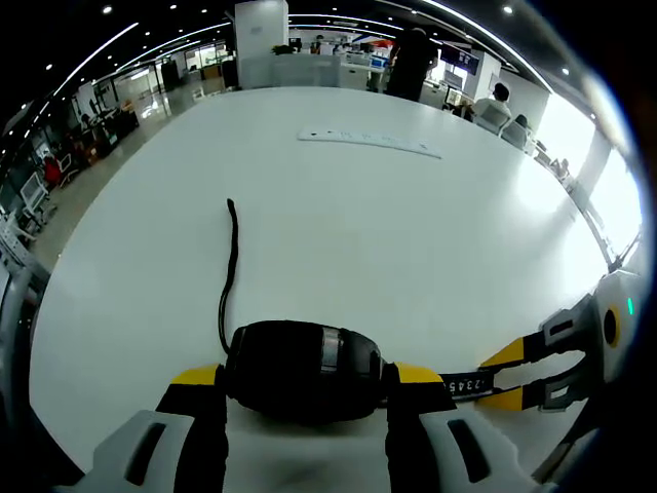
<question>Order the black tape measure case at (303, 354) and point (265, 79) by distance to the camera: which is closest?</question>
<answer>The black tape measure case at (303, 354)</answer>
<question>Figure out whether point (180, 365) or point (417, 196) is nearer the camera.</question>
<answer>Point (180, 365)</answer>
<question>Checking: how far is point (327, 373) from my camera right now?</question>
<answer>~7.9 cm</answer>
